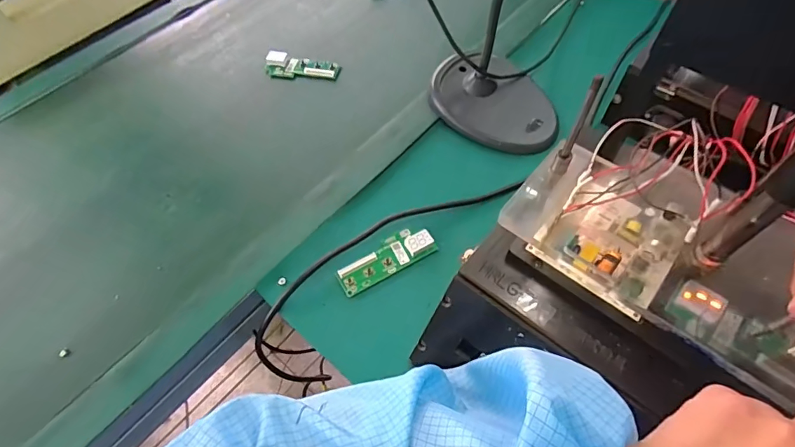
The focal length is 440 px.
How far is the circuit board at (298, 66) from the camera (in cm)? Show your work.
Edges: (265, 62), (339, 72)
Actual size ≈ 10.1 cm
Size in pixels = √((339 − 265)² + (72 − 62)²) = 75 px
Distance = focal length × actual size ÷ size in pixels = 440 × 10.1 ÷ 75 = 59.3 cm
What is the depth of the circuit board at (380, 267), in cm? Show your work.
Edges: (340, 284), (430, 233)
Actual size ≈ 10.2 cm
Size in pixels = √((430 − 340)² + (284 − 233)²) = 103 px
Distance = focal length × actual size ÷ size in pixels = 440 × 10.2 ÷ 103 = 43.6 cm
